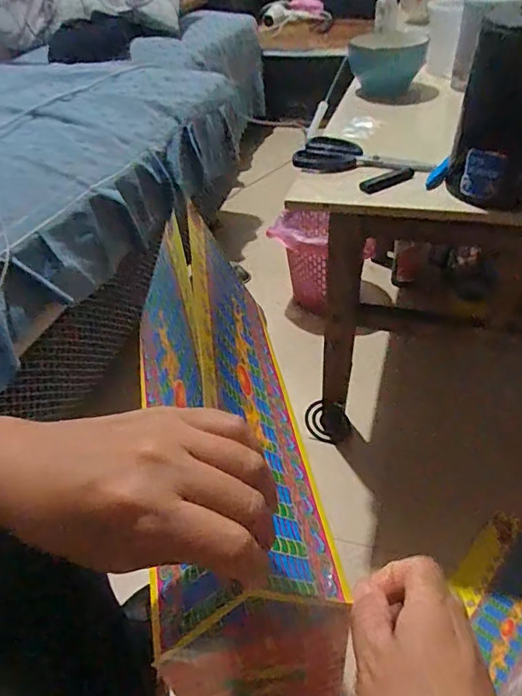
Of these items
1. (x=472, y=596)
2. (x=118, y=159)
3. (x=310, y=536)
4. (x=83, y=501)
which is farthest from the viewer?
(x=118, y=159)

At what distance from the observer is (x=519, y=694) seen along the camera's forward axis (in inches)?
24.10

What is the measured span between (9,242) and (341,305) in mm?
536

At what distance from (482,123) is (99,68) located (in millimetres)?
1239

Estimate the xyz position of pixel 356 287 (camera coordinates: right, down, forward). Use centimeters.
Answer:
(15.3, -9.1, 78.1)

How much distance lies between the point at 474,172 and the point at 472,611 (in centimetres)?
62.7

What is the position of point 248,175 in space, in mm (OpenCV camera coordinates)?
(-41, -687, 2066)

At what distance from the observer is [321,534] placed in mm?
308

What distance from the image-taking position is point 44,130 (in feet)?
3.59

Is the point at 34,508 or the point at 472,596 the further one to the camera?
the point at 472,596

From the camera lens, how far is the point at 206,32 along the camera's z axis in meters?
2.02

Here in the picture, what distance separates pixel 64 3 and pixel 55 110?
2.657ft

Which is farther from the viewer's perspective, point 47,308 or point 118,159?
point 118,159

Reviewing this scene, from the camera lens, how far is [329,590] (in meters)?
0.28

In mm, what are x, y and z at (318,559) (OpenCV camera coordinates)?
(36, 129, 290)

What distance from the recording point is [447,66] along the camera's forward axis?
0.95 m

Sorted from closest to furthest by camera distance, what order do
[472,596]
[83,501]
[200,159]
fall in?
[83,501] → [472,596] → [200,159]

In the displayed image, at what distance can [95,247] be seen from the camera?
978 mm

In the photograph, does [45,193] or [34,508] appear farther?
[45,193]

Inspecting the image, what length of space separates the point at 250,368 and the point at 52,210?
0.67 metres

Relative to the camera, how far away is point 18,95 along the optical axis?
130.0cm

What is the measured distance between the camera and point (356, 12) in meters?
2.41

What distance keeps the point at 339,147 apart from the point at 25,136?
705mm
